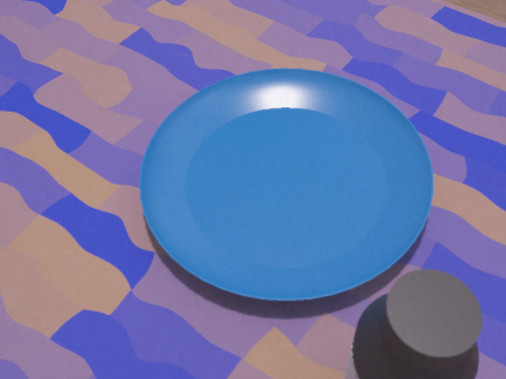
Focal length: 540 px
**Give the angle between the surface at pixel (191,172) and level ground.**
2°

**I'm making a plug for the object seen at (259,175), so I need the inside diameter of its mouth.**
0.168 m

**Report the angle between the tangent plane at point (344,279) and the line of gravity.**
61°

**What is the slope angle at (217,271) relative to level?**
27°

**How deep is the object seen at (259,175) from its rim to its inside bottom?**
0.013 m

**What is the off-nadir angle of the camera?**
37°

